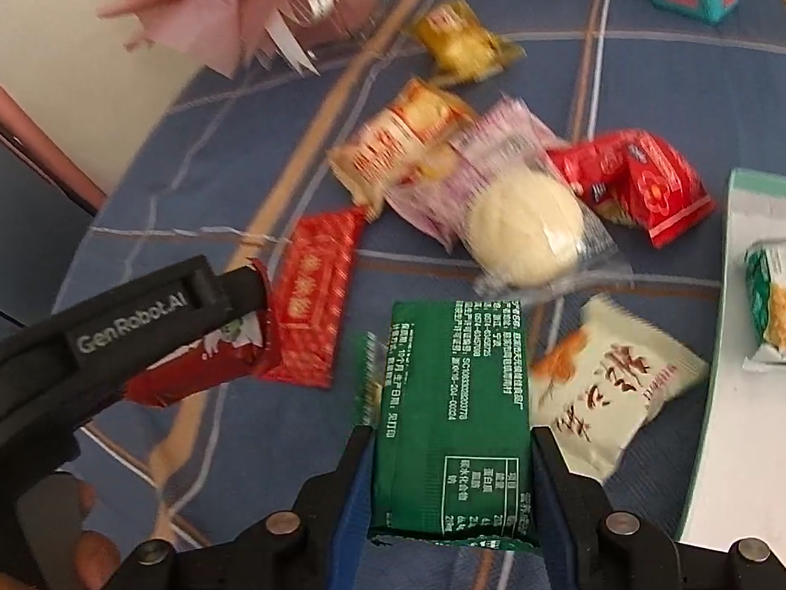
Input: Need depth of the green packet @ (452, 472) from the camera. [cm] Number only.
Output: 10.7
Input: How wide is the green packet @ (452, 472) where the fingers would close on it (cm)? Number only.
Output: 3.9
